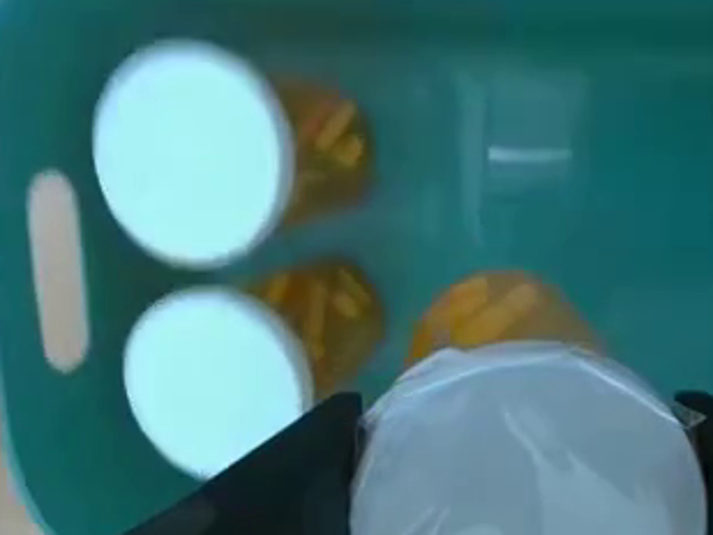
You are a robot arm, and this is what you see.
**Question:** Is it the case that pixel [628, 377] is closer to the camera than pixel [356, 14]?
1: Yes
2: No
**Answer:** 1

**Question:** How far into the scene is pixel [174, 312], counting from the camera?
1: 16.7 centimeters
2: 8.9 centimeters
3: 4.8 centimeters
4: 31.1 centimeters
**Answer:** 1

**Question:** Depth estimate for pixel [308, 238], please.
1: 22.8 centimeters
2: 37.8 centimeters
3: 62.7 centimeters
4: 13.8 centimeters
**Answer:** 1

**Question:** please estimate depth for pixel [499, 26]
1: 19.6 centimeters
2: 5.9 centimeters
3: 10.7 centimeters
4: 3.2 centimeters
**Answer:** 1

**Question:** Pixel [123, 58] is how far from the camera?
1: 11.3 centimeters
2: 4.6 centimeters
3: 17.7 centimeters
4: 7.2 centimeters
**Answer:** 3

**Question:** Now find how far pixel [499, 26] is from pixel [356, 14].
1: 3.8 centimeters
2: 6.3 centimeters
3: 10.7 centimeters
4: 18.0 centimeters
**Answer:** 1

